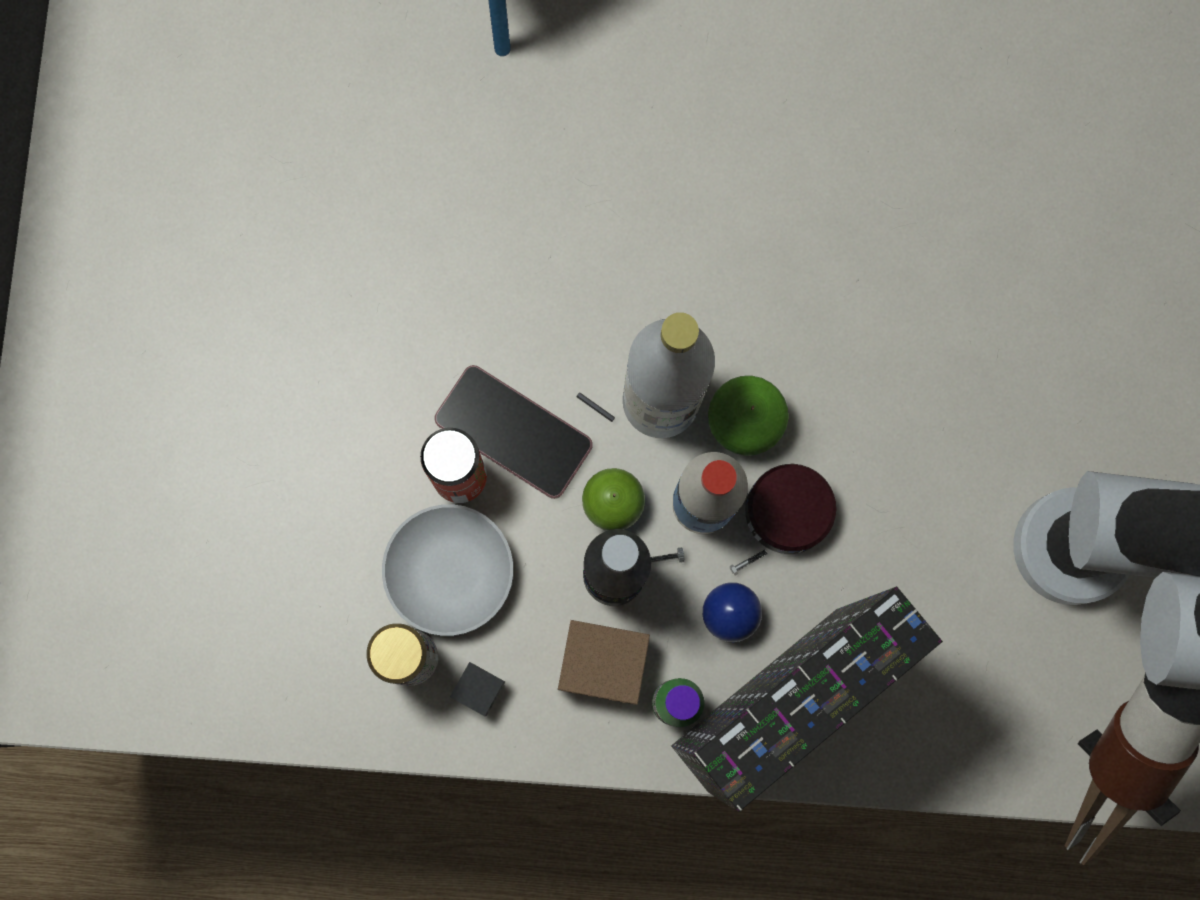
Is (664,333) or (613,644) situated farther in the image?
(613,644)

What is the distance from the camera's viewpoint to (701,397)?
1458 mm

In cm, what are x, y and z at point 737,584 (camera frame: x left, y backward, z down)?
(-13.0, -153.6, 12.7)

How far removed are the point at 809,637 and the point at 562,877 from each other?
0.922m

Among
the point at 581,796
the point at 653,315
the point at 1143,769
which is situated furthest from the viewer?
the point at 581,796

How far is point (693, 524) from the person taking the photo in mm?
1528

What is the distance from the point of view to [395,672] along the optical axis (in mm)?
1425

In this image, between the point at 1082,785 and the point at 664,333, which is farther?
the point at 1082,785

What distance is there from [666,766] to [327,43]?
80.1cm

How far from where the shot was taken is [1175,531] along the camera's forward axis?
1210 mm

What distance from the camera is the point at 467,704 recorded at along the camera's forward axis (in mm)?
1517

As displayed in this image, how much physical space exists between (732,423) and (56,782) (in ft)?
4.127

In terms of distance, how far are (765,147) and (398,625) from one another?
0.614 meters

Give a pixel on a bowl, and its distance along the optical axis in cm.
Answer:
(447, 569), 157.0 cm

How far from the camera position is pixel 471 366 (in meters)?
1.598

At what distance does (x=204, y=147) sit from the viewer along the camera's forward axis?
1.637 metres

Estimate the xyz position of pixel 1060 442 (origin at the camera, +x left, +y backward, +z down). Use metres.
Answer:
(-0.455, -1.603, -0.007)

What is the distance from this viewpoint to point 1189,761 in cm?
130.1
